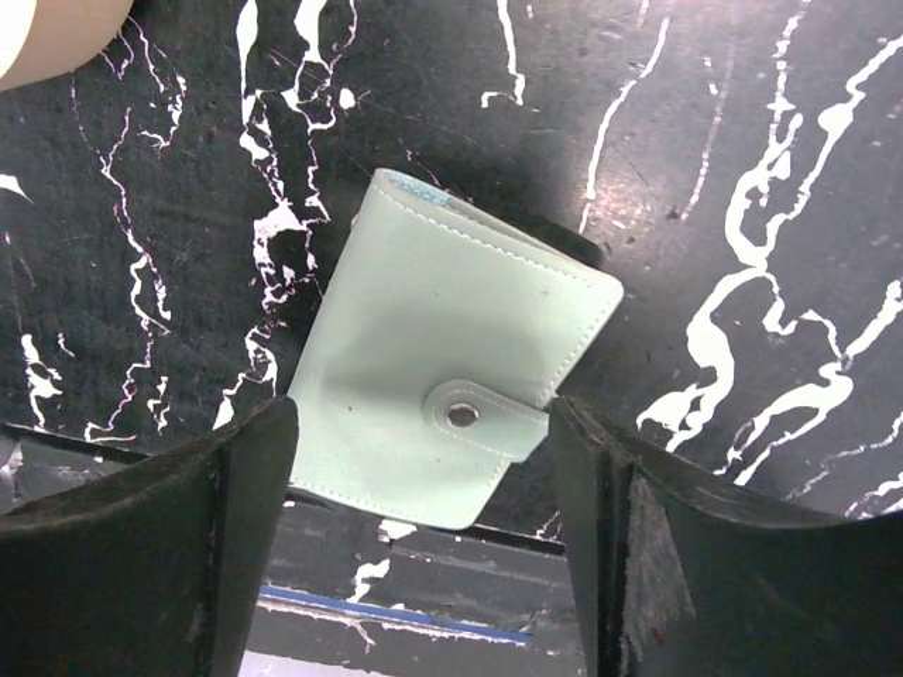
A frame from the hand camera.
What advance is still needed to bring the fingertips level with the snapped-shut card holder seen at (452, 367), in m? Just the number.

0.014

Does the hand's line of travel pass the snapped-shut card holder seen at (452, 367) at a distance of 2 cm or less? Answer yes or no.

yes

